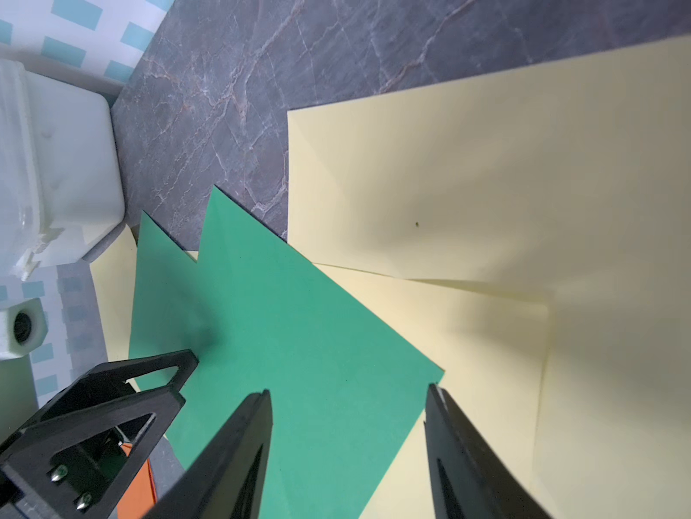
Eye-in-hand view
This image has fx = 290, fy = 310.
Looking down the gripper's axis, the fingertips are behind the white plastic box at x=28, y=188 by 19 centimetres.
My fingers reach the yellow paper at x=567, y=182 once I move 7 centimetres right, 6 centimetres up and 3 centimetres forward.
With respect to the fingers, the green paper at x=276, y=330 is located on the left.
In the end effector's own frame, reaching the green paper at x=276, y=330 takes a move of 4 centimetres left, 4 centimetres down and 8 centimetres forward.
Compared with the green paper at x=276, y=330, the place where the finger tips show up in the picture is lower.
